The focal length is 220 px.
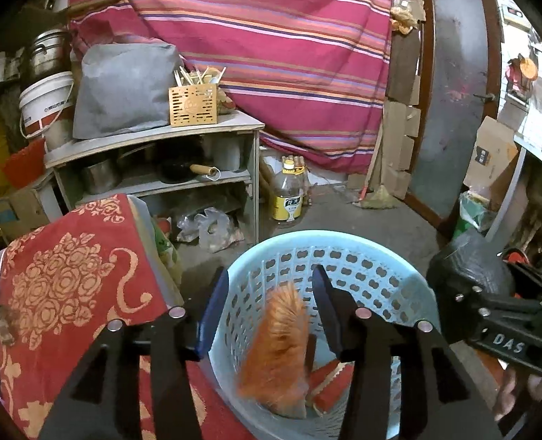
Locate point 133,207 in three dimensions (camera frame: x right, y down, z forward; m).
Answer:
(-0.252, -0.022, 0.339)

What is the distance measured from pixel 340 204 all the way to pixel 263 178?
1.822 ft

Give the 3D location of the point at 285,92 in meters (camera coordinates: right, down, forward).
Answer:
(0.072, -0.616, 0.924)

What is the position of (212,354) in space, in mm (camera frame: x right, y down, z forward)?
(-44, 101, 137)

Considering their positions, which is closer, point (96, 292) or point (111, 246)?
point (96, 292)

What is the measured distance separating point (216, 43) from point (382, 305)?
104.5 cm

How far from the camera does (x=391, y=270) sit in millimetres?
246

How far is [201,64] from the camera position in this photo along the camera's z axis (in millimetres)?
716

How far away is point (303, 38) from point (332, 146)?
0.656 metres

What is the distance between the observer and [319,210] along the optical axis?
1269 millimetres

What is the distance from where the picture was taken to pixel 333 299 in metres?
0.088

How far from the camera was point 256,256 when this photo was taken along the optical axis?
23.7 cm

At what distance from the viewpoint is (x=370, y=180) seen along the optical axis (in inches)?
53.73

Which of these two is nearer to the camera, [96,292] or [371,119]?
[96,292]

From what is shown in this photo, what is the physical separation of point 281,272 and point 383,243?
0.972 metres

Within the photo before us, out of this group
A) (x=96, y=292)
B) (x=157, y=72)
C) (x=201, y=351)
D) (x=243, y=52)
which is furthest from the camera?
(x=243, y=52)

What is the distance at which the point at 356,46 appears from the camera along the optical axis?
2.834ft

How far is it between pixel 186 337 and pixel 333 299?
2.44 inches

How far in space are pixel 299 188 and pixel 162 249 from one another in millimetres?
717

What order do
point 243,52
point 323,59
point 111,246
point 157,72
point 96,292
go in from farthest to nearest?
point 323,59, point 243,52, point 157,72, point 111,246, point 96,292

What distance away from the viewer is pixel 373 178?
137.3 centimetres

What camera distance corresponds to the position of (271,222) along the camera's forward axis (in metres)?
1.112

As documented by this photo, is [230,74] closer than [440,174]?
Yes
